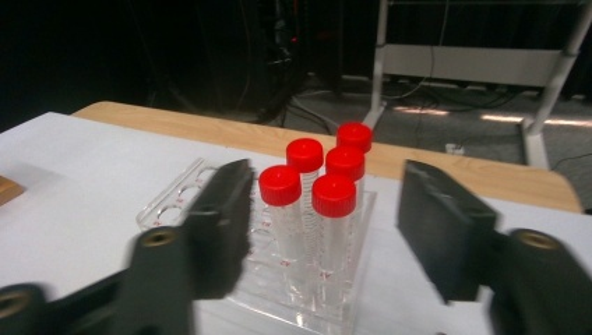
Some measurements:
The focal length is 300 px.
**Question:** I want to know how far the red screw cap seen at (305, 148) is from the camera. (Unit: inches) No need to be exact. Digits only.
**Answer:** 7

